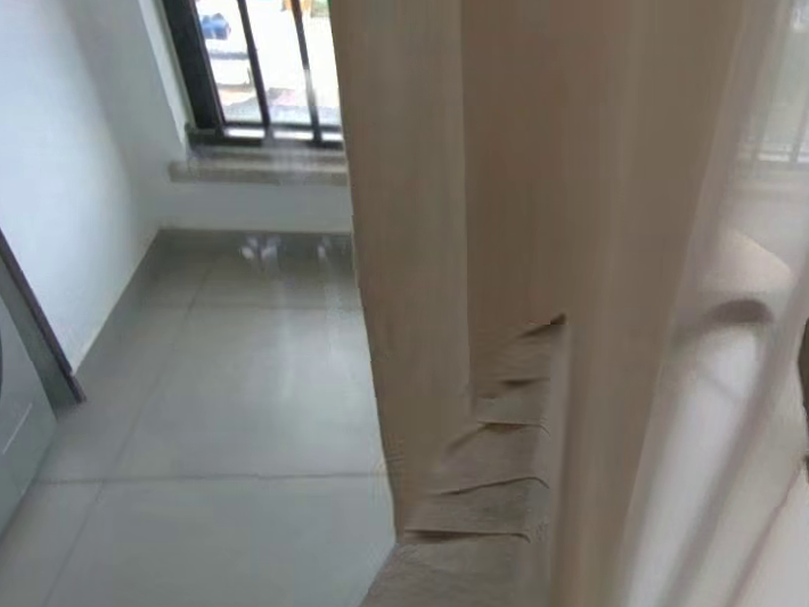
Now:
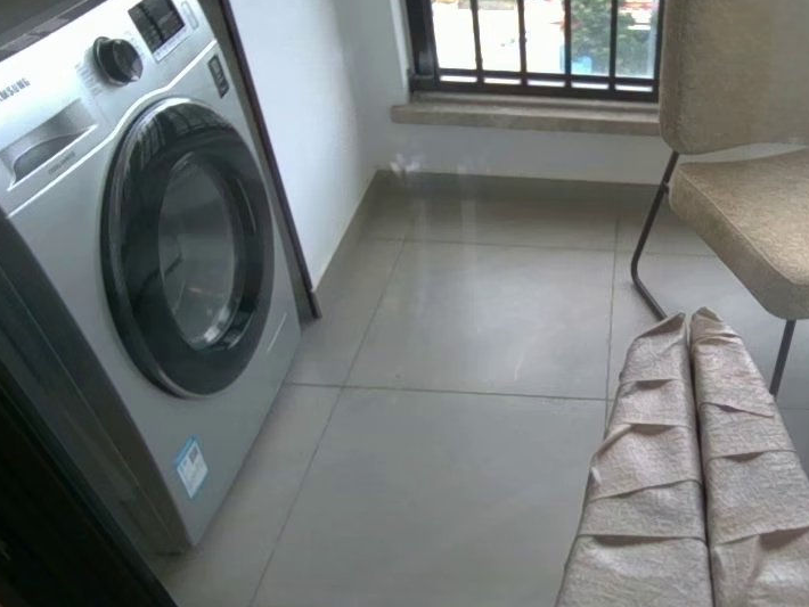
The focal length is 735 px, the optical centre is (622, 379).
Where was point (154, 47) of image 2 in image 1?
out of view
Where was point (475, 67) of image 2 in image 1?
[262, 120]
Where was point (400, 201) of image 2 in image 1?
[185, 263]
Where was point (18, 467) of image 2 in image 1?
out of view
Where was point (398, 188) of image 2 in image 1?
[182, 249]
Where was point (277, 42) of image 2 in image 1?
out of view
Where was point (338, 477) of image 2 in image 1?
[93, 587]
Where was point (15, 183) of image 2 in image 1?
out of view
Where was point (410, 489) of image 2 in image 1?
[177, 593]
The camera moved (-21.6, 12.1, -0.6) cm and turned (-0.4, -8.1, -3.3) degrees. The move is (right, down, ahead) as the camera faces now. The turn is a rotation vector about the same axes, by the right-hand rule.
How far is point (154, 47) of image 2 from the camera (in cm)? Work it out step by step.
Match in image 1: out of view, so can't triangulate
Depth ≈ 107.0 cm
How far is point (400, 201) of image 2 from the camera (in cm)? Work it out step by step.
Match in image 1: (185, 263)
Lens distortion: small
With the camera's turn undone = (185, 263) rotated by (0.4, 8.1, 3.3) degrees = (322, 245)
Shift in x = 322 − 400 = -78 px
Pixels from centre = 322 − 622 = -300 px
Depth = (focal length × move right − pixels from centre × move ahead) / shift = (735 × (-21.6) − (-300) × (-0.6)) / (-78) = (-15876 − 180) / (-78) = -16056 / (-78) = 205.8 cm
